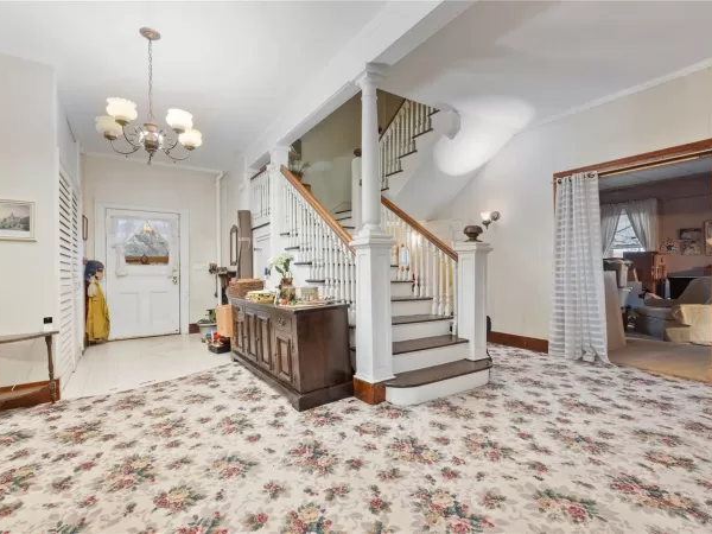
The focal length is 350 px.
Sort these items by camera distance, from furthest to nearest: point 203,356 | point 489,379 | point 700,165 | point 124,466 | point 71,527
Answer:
point 700,165 > point 203,356 > point 489,379 > point 124,466 > point 71,527

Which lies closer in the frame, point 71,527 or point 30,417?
point 71,527

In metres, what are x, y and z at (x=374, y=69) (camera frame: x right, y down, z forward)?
(0.14, -1.55, 2.77)

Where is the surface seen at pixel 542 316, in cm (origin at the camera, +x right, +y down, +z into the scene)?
(235, 62, 456)

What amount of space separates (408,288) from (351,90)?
85.3 inches

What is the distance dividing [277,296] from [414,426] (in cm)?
158

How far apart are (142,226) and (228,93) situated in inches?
130

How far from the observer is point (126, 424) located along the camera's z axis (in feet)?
7.94

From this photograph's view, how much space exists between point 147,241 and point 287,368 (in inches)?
168

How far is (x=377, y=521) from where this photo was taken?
4.92ft

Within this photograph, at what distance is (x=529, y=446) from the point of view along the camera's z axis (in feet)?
6.99

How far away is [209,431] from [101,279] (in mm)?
4351

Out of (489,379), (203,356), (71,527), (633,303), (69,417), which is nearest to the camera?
(71,527)

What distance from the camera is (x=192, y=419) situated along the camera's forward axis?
250cm

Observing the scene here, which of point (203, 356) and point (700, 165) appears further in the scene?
point (700, 165)

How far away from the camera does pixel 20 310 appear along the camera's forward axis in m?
2.88

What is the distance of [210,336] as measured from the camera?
5.04 m

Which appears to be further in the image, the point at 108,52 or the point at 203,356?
the point at 203,356

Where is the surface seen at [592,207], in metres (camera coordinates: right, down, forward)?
(2.65, -0.67, 4.09)

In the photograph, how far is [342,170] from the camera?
644 cm

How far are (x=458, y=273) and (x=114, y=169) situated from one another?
5.48 meters

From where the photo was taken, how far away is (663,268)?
7.46 m

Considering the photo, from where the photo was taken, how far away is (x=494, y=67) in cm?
335
